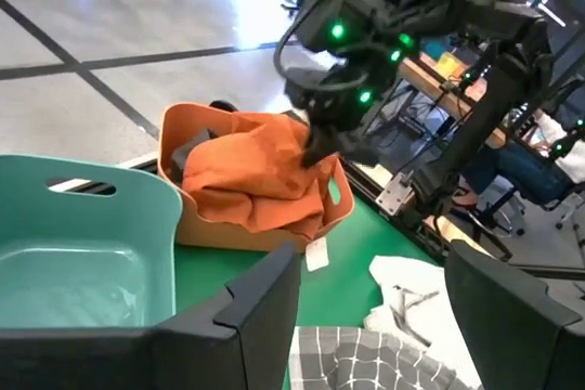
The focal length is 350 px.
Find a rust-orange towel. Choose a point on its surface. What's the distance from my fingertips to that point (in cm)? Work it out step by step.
Where the fingertips would meet: pixel (371, 259), depth ≈ 11.0 cm
Rust-orange towel: pixel (247, 183), depth ≈ 45.8 cm
Forward = object depth - fingertip depth = 45.8 - 11.0 = 34.8 cm
Right of the fingertips ≈ -13.0 cm
Down from the fingertips ≈ -3.8 cm
Distance = √(forward² + right² + down²) = √(34.8² + (-13.0)² + (-3.8)²) = 37.3 cm
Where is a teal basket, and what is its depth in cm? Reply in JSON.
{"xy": [81, 245], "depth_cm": 41.1}
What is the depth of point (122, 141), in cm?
163.5
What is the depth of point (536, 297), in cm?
6.8
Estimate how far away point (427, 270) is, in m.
0.657
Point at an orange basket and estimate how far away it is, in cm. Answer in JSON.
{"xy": [187, 117], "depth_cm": 50.4}
